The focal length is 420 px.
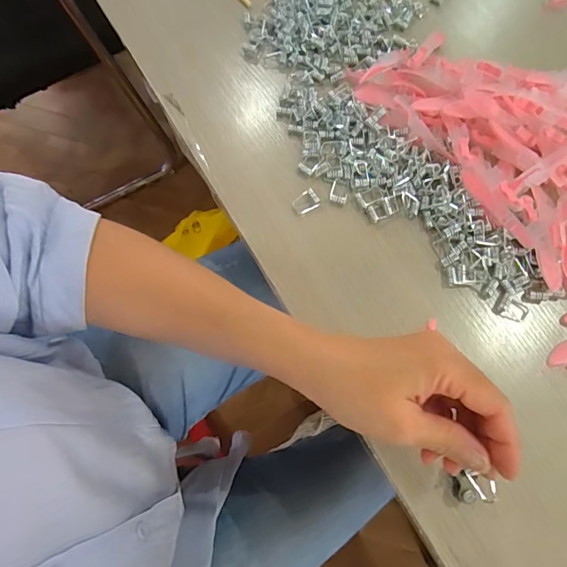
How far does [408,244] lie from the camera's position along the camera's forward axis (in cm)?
33.1

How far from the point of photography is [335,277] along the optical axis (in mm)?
325

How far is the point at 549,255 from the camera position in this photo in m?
0.309

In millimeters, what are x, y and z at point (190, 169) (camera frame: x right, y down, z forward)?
(-252, -314, 1148)

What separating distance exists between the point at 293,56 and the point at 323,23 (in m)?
0.045

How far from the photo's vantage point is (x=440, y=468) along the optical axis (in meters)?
0.274

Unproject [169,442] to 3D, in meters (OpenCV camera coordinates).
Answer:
(-0.102, 0.143, 0.385)

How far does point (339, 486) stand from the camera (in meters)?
0.497

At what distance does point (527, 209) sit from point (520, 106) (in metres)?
0.093

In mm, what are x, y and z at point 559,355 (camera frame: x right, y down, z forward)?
(202, 53, 294)

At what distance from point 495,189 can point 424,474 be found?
218 mm

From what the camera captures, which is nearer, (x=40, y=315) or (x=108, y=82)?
(x=40, y=315)

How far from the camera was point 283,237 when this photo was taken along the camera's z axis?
1.110 feet

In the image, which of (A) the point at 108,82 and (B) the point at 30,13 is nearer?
(B) the point at 30,13

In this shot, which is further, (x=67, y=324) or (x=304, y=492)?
(x=304, y=492)

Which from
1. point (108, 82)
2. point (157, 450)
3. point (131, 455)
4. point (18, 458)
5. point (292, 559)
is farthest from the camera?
point (108, 82)

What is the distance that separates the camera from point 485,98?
33.7cm

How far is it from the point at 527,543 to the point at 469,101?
329 mm

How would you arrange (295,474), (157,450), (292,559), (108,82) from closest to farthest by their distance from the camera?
(157,450)
(292,559)
(295,474)
(108,82)

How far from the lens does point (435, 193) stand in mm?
333

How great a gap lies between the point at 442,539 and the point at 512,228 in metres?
0.227

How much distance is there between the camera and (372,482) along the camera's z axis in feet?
1.652

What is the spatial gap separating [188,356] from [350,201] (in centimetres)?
20.1
